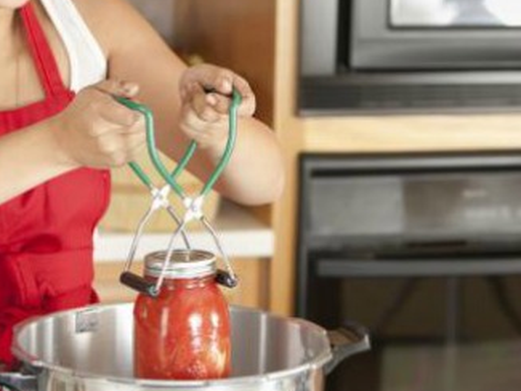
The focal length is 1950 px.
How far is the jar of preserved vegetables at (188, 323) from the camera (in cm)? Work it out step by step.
Edge pixels: (181, 249), (181, 381)
Real span ≈ 10.8 cm
Span in the image = 381 - 249 = 132 px
Depth = focal length × real span / span in the image = 1950 × 10.8 / 132 = 159.5 cm
